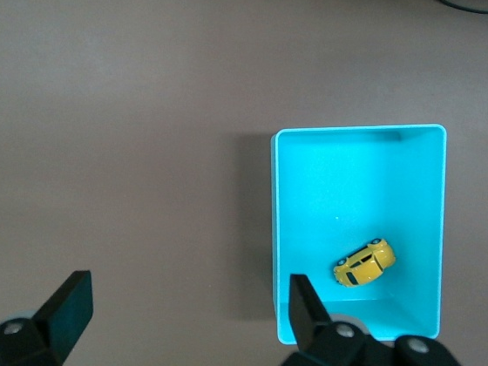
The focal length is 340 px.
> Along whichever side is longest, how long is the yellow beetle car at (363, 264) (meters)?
0.103 m
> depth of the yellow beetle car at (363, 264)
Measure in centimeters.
55.6 cm
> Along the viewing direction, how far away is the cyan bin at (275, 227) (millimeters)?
506 mm
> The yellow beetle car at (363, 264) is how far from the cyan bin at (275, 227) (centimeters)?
17.9 cm
